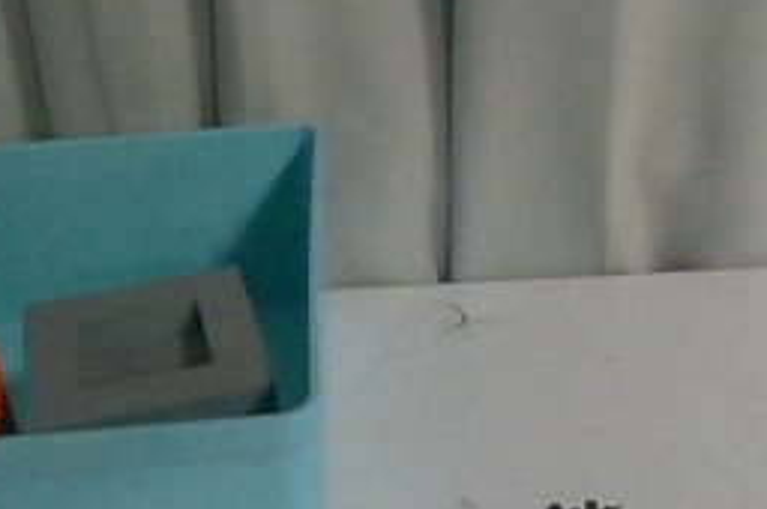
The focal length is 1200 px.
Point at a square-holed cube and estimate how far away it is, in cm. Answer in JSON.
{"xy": [154, 348], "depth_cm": 47.6}
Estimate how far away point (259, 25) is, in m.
0.557
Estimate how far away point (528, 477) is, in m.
0.518
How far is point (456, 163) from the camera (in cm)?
61.0
